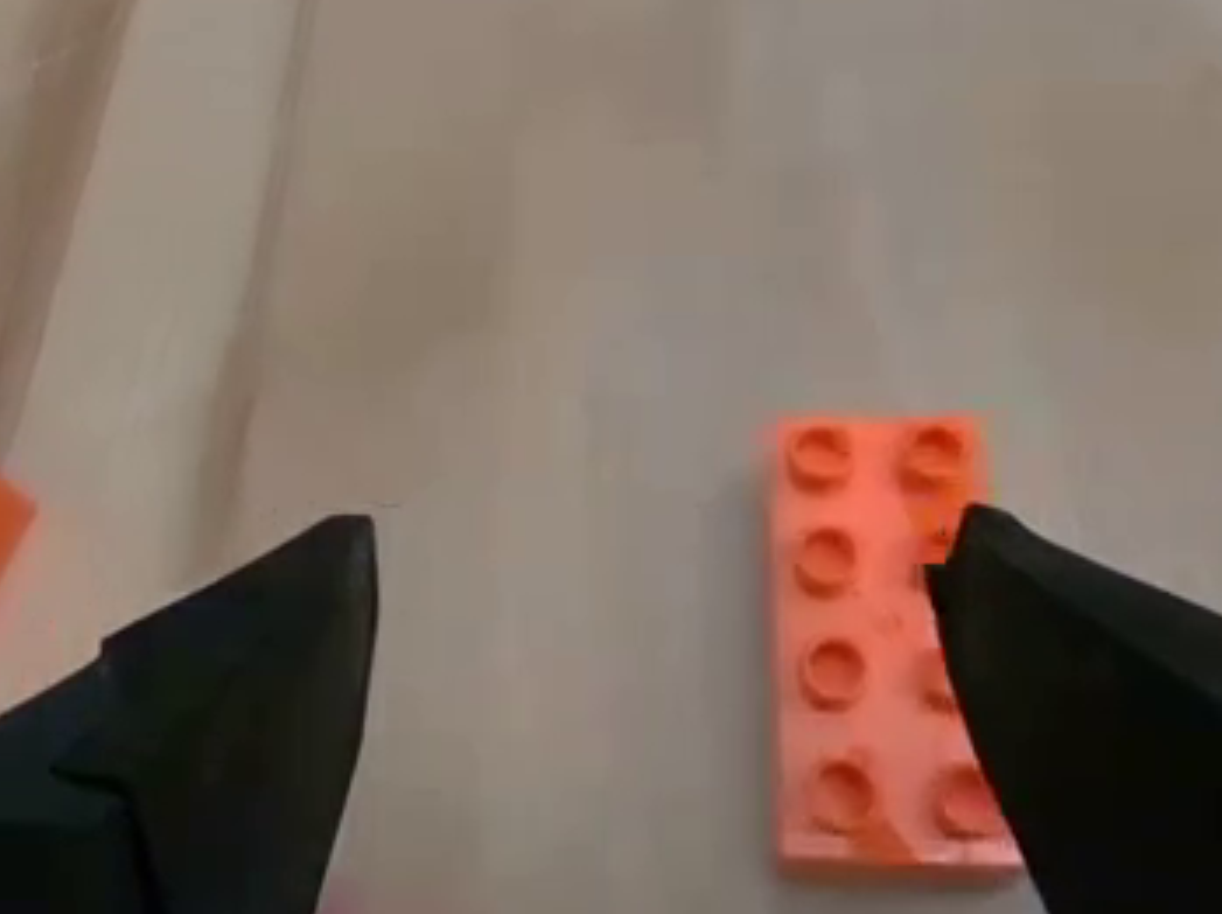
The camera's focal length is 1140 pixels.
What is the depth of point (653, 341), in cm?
20.7
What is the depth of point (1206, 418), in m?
0.18
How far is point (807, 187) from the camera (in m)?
0.22
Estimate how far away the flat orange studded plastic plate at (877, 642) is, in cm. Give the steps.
Actual size ~ 6.3 cm
Opposite edges: (889, 420), (898, 878)
Size in the image = sqrt((898 - 889)**2 + (878 - 420)**2) = 458 px
Distance = focal length * actual size / size in the image = 1140 * 6.3 / 458 = 15.7 cm
